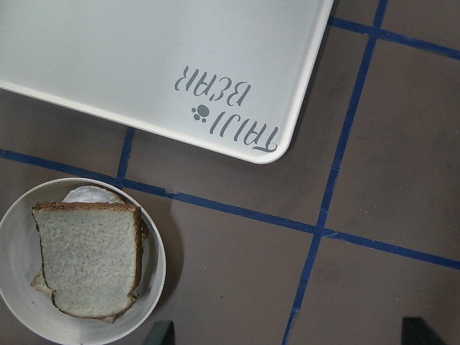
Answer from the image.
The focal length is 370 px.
Seen from the camera, the plate located at (33, 308) lies at a depth of 0.446 metres.
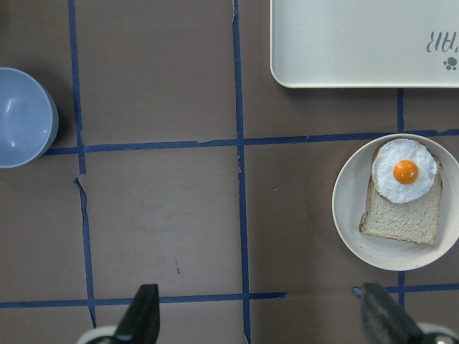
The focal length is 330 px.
Seen from the camera, the egg lies at a depth of 0.466 metres.
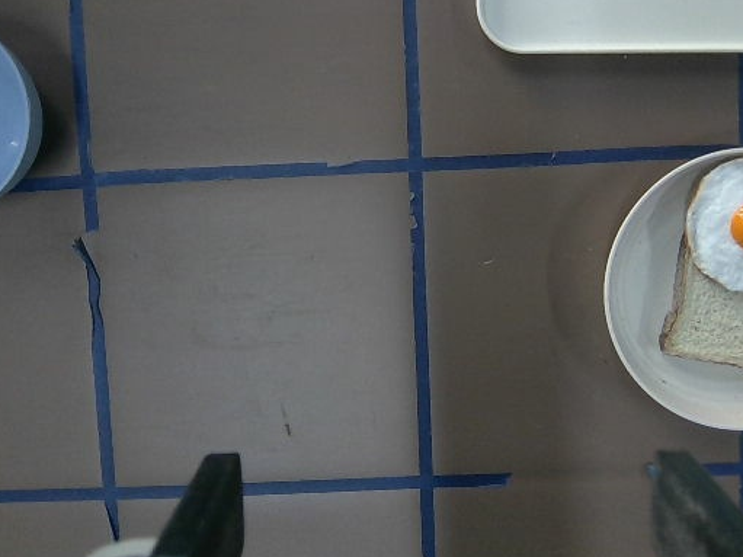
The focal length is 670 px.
Seen from the camera, the plate located at (720, 396) lies at a depth of 0.491 metres.
